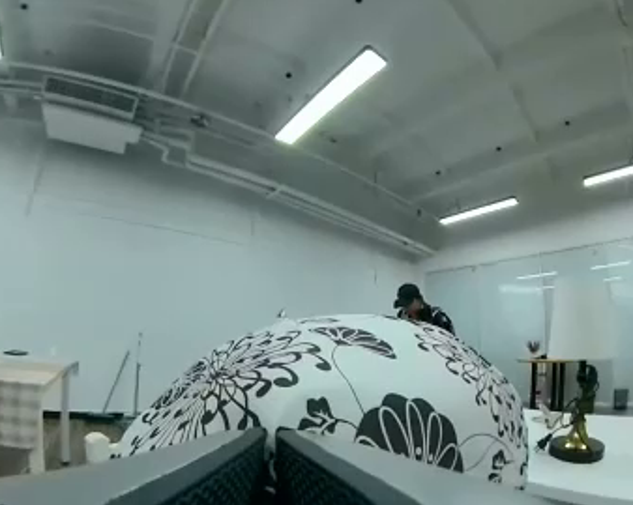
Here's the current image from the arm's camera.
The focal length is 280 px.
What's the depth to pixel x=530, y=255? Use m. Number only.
4.275
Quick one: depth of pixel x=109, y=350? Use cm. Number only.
217.9
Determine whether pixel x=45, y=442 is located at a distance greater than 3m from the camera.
Nope.
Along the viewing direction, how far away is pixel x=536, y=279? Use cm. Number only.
410.8
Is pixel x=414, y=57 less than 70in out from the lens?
Nope.
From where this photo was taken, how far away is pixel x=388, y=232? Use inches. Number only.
184.8
